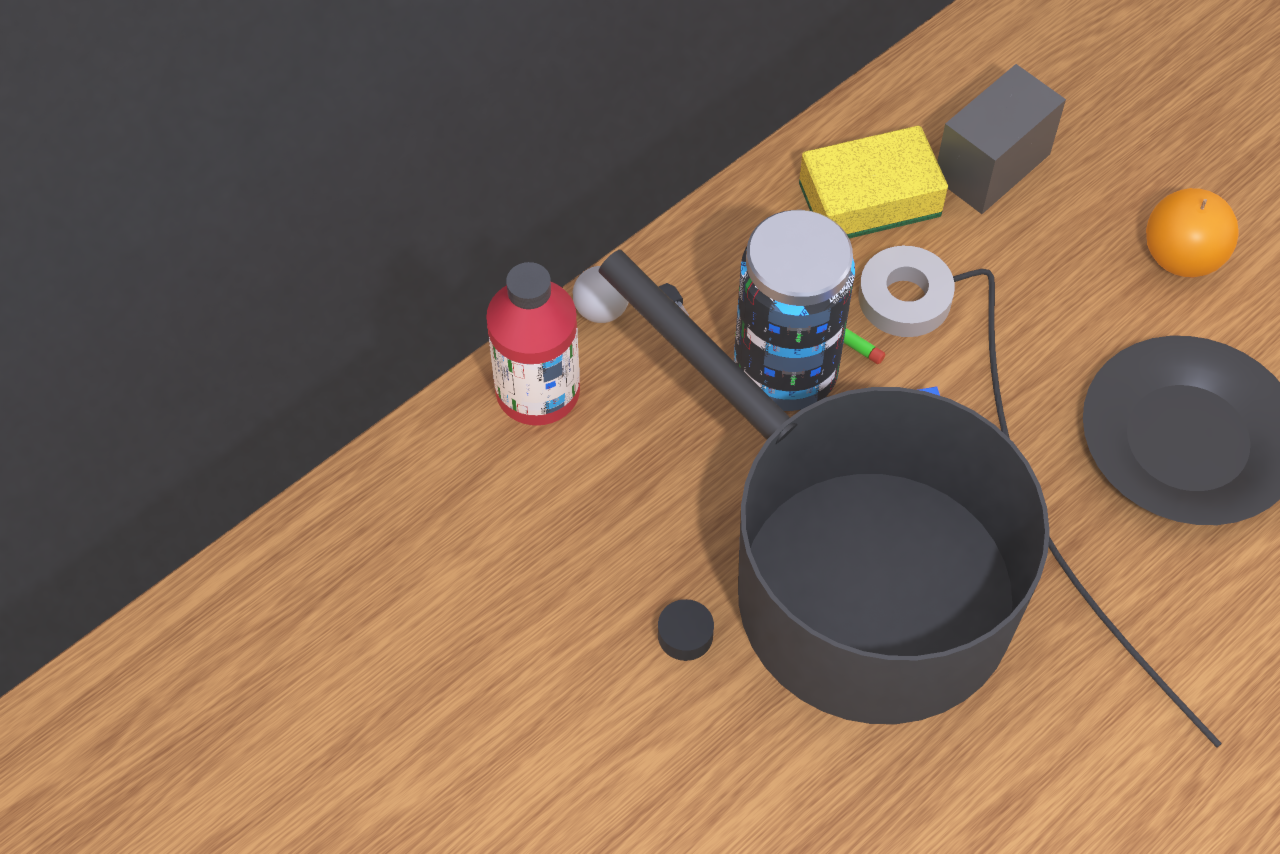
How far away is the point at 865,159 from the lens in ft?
5.013

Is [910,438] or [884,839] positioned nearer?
[884,839]

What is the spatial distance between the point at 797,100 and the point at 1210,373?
88.2 centimetres

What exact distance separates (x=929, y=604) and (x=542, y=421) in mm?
309

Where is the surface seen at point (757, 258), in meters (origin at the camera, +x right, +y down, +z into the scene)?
(0.080, -0.114, 1.343)

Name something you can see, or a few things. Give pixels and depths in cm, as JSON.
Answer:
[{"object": "plate", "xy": [1187, 429], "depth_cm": 144.9}, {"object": "ball", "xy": [597, 297], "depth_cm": 146.6}]

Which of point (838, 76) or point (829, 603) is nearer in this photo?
point (829, 603)

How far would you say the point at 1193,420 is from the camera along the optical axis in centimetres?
145.2

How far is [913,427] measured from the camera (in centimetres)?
137.0

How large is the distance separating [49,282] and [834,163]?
0.617m

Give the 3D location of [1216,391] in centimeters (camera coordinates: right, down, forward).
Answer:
(42.5, -2.6, 146.4)

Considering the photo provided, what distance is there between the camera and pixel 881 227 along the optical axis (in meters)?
1.538

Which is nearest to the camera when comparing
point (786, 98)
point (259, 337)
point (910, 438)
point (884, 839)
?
point (884, 839)

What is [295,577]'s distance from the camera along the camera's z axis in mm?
1393

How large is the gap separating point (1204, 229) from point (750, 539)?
41.8 cm

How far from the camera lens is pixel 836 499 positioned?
4.658ft

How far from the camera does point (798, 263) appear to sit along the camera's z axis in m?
1.341

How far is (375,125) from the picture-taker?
171.0 cm
